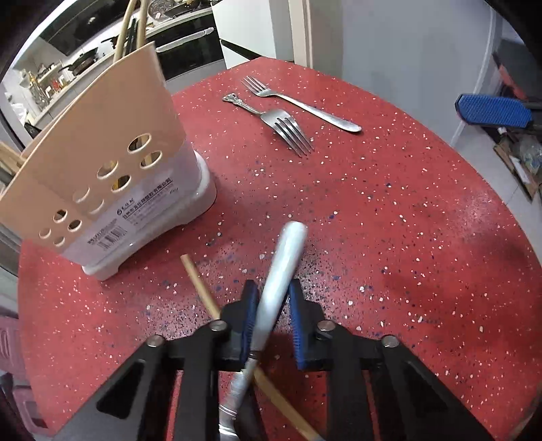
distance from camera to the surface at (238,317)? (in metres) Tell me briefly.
From where the picture was taken, the surface at (238,317) is about 0.09 meters away.
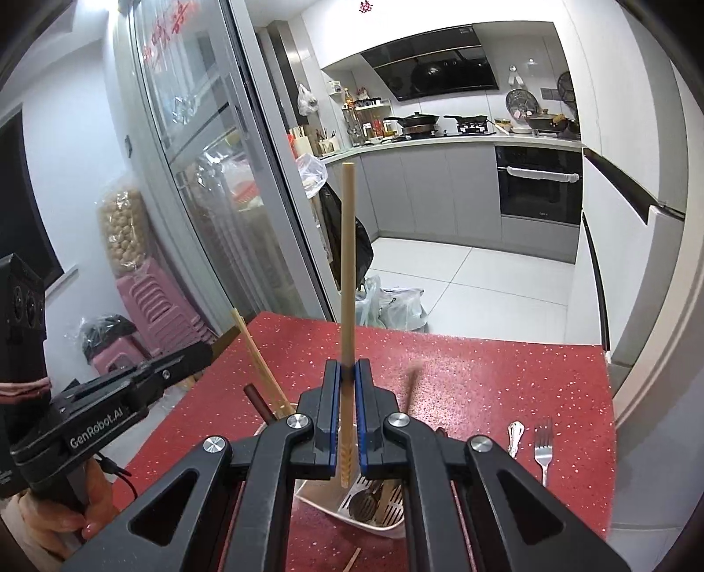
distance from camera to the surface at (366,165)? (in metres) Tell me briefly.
From where the picture was taken, the surface at (366,165) is about 1.93 meters away.
